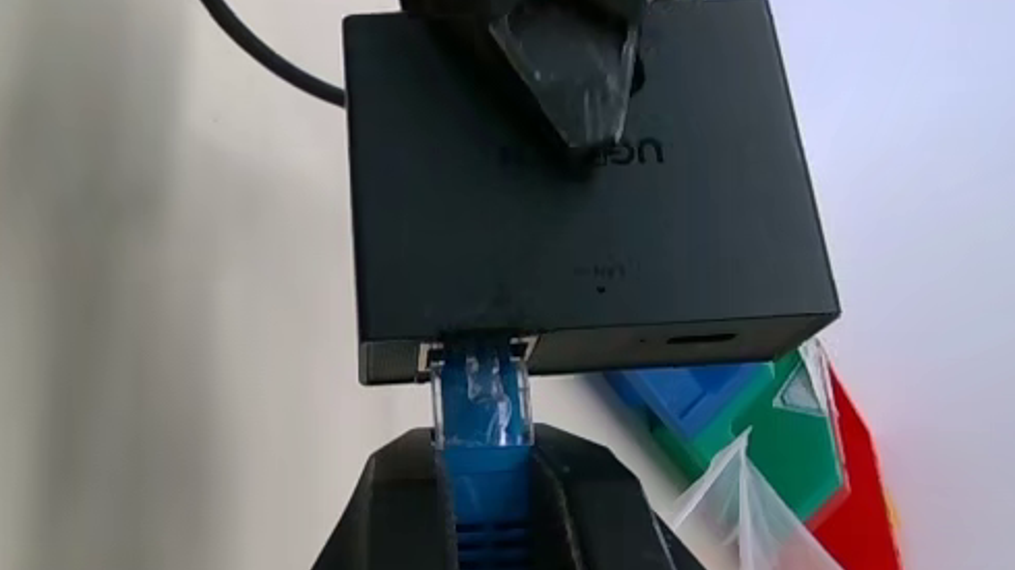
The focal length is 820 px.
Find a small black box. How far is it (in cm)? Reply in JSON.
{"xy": [678, 253], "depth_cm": 10.1}
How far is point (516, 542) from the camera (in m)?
0.09
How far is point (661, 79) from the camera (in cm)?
10.7
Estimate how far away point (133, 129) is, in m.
0.25
